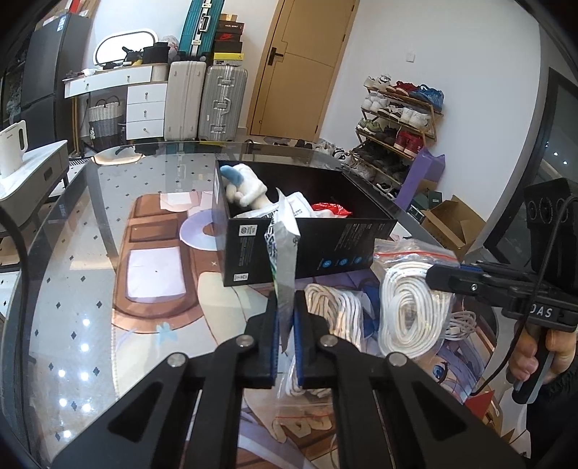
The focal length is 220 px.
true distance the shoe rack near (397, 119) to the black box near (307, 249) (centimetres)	161.1
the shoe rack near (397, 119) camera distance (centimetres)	129.1
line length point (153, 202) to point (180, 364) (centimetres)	26.5
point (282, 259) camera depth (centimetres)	9.7
